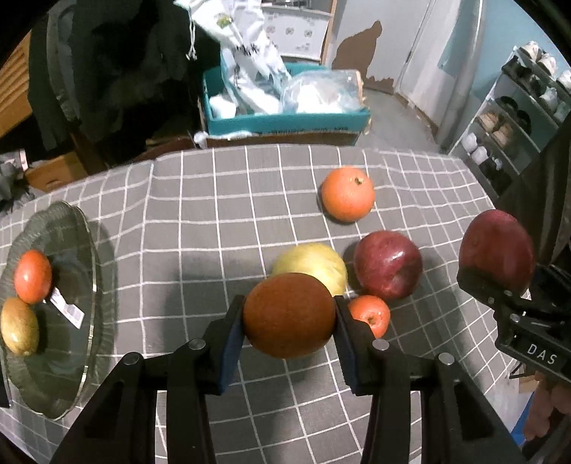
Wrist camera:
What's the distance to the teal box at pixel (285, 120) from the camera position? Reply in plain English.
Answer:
Seen from the camera, the teal box at pixel (285, 120) lies at a depth of 401 mm.
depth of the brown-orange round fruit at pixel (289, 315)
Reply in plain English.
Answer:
In this image, the depth of the brown-orange round fruit at pixel (289, 315) is roughly 90 mm.
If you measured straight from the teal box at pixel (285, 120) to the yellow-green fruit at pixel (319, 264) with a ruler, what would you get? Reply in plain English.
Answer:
As the crow flies, the teal box at pixel (285, 120) to the yellow-green fruit at pixel (319, 264) is 330 mm.
